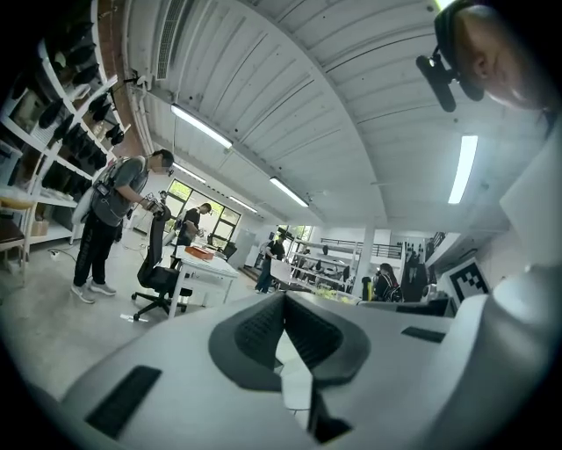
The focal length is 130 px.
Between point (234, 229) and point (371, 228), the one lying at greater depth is point (234, 229).
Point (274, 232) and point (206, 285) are 434 centimeters apart.
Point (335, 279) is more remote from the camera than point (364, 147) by 144 centimeters.
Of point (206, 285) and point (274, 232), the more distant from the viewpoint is point (274, 232).
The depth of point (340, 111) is 109 centimeters.
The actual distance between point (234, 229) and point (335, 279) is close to 404 centimeters.
